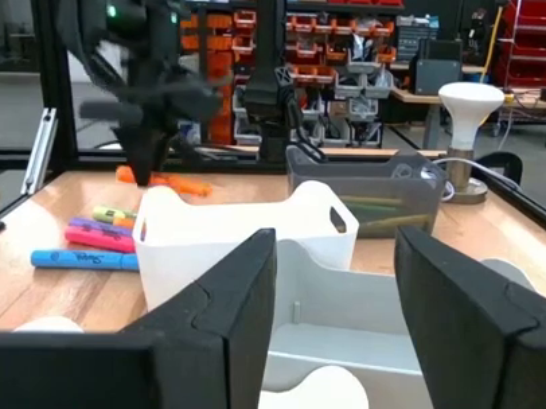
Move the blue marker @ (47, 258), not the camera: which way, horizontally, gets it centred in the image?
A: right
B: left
A
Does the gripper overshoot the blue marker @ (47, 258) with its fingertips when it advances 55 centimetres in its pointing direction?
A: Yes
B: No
A
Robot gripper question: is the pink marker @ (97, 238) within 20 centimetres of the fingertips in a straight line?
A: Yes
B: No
B
